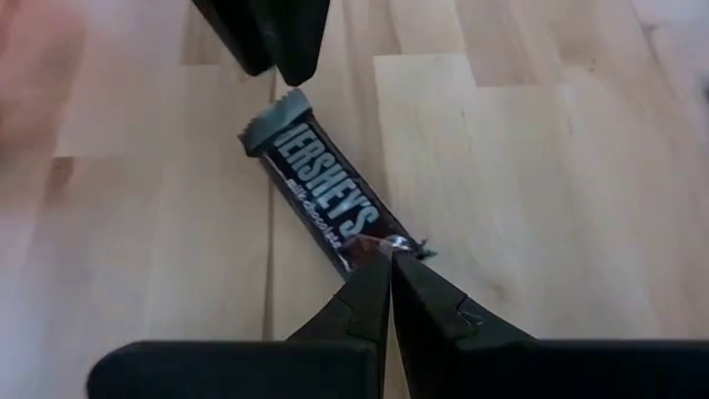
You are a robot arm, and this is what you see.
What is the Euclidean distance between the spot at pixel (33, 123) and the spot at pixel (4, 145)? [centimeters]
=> Around 1.3 centimeters.
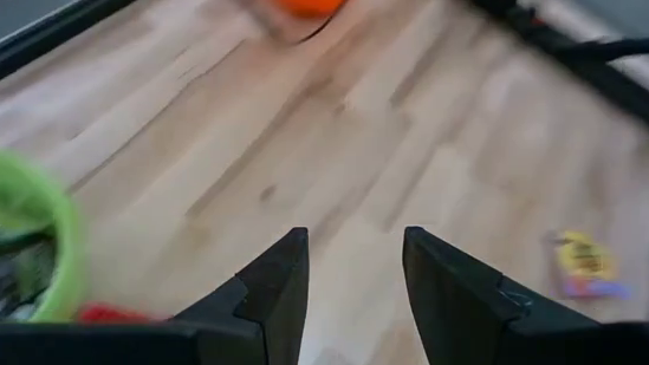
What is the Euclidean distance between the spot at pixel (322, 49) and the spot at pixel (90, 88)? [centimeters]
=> Around 27.6 centimeters.
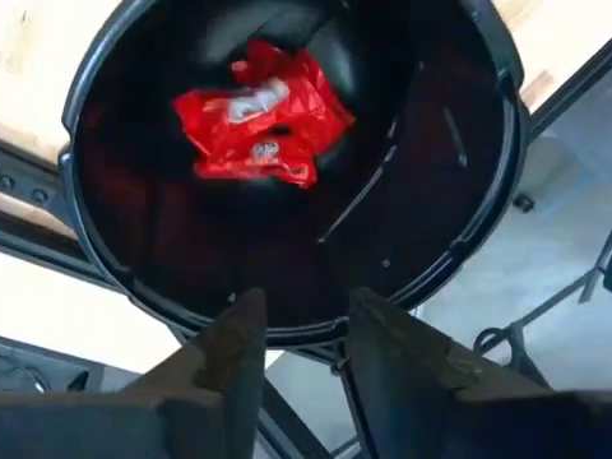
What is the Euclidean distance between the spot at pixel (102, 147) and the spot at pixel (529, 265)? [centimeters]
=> Around 174.3 centimeters.
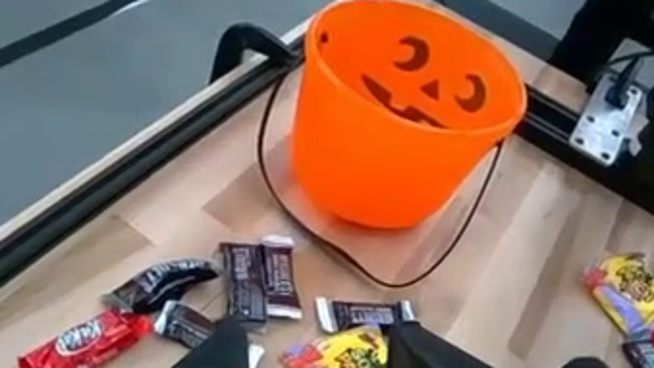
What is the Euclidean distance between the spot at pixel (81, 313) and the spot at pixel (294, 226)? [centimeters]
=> Around 19.0 centimeters.
